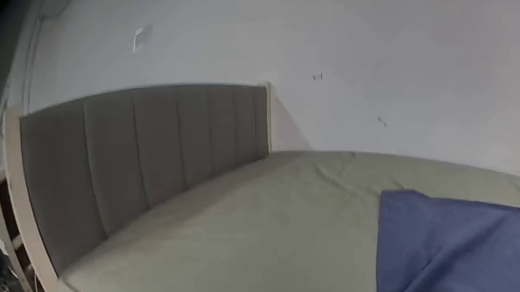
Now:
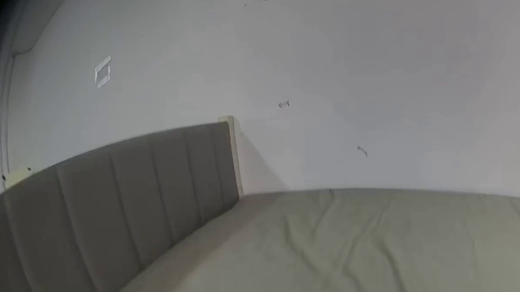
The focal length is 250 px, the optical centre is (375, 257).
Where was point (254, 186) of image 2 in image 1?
[282, 145]
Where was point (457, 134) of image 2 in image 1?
[464, 115]
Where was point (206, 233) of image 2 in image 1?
[244, 171]
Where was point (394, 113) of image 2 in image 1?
[411, 93]
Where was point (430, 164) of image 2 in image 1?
[439, 139]
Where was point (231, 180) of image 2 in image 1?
[263, 137]
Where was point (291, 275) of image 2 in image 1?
[324, 191]
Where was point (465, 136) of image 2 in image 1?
[471, 117]
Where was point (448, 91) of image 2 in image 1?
[459, 79]
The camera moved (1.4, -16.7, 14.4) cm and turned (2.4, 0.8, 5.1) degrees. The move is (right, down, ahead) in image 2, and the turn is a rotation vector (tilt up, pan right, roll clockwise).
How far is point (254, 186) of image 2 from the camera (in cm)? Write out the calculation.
In image 1: (282, 145)
Lens distortion: too large to triangulate
Depth ≈ 106.4 cm
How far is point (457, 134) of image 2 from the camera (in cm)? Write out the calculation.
In image 1: (464, 115)
Lens distortion: too large to triangulate
Depth ≈ 94.6 cm
